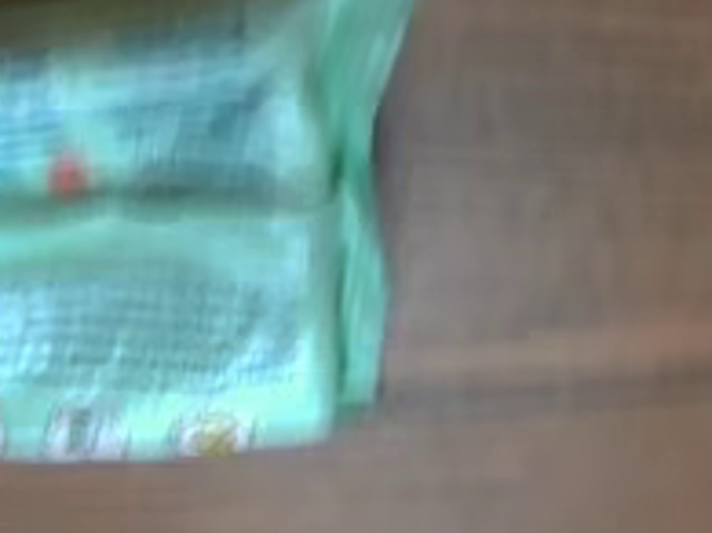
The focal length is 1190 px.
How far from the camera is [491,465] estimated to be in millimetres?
218

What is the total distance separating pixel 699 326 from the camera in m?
0.199

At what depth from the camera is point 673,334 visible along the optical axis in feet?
0.655

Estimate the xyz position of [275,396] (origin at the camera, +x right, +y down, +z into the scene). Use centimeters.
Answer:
(-1.2, 1.8, 17.0)

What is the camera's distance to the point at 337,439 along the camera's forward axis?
215 millimetres

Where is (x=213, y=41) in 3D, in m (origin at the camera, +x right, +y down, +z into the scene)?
(-0.018, -0.028, 0.144)

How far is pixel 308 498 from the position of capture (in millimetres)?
224

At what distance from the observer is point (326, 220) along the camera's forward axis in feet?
0.524

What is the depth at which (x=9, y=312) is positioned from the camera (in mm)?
166

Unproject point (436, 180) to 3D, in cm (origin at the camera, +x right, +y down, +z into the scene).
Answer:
(1.2, -1.3, 18.2)

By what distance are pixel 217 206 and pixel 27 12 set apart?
0.039 m

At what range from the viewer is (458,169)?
0.181 meters

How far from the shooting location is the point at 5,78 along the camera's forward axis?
5.75 inches
